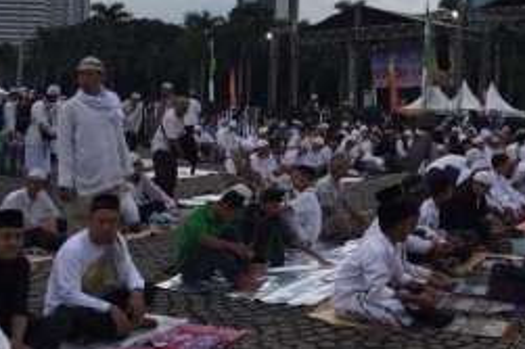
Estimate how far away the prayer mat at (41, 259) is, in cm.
802.7
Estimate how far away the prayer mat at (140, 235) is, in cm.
974.2
